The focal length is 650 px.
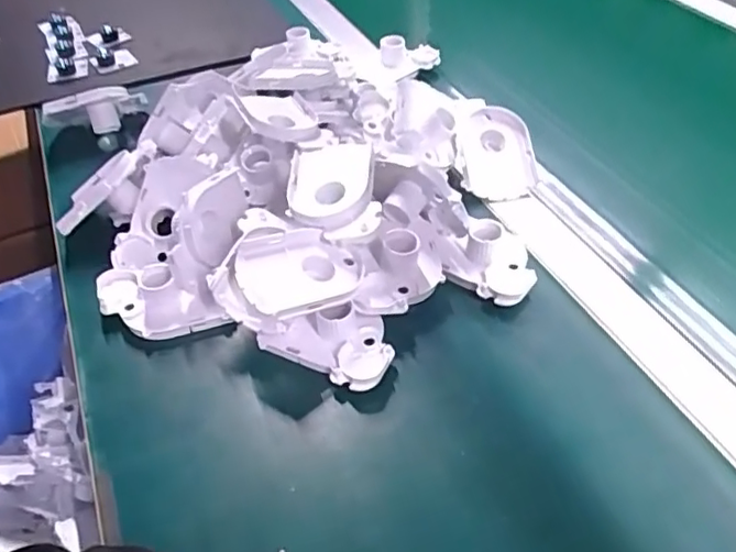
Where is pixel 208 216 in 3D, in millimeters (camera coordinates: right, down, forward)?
(-120, -45, 487)

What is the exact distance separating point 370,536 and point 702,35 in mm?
1318

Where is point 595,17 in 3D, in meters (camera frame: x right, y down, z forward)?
(0.510, -0.581, 1.462)

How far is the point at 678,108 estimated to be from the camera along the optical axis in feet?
5.019

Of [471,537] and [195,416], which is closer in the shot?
[471,537]

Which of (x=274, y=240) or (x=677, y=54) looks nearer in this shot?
(x=274, y=240)

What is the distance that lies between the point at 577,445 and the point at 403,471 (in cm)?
10.5

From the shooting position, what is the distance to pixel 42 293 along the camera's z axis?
2.302ft

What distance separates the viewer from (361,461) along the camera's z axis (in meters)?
0.406

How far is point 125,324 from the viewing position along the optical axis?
47.2 centimetres

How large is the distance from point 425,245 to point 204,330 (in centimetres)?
17.5

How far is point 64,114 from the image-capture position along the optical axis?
0.646 meters

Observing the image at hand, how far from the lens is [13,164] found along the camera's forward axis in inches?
46.43

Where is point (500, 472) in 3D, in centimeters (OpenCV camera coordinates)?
(7.9, 11.7, 39.2)

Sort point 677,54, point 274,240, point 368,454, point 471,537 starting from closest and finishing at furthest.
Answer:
1. point 471,537
2. point 368,454
3. point 274,240
4. point 677,54

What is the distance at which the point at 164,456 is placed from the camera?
0.407m

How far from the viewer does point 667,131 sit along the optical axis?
1.611 meters

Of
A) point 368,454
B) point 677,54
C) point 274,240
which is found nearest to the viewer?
point 368,454

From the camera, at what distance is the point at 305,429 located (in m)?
0.421

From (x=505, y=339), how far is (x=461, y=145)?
0.189 meters

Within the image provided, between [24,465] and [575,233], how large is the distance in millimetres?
602

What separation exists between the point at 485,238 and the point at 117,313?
27.7cm

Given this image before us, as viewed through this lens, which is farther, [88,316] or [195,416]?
[88,316]
